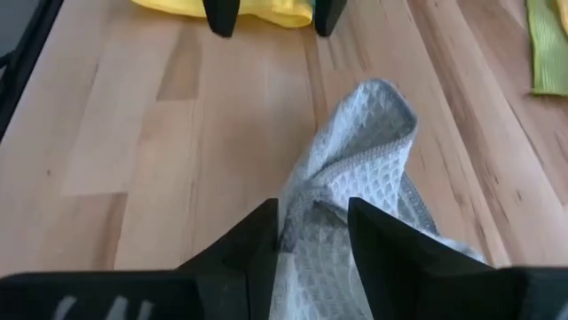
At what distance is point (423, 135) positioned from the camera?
19.4 centimetres

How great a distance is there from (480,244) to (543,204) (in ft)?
0.165

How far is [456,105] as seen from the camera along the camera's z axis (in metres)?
0.205

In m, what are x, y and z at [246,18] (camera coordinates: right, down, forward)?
(-0.036, -0.124, 0.249)

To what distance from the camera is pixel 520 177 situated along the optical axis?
7.06 inches

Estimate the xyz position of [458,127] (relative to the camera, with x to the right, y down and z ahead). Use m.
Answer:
(0.117, -0.023, 0.196)

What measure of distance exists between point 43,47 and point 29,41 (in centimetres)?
1.5

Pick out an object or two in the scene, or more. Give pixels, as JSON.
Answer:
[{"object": "crumpled grey towel", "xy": [364, 151]}]

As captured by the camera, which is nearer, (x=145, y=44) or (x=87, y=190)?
(x=87, y=190)

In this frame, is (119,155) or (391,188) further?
(119,155)

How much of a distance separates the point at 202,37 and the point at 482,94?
222 millimetres

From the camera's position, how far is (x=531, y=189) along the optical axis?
0.176m

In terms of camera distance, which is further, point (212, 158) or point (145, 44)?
point (145, 44)

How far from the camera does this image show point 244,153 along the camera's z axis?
7.42 inches

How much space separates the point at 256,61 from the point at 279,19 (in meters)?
0.044

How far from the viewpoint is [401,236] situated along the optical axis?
0.237 ft

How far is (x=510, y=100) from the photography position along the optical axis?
8.17 inches

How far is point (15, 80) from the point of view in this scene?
218 mm
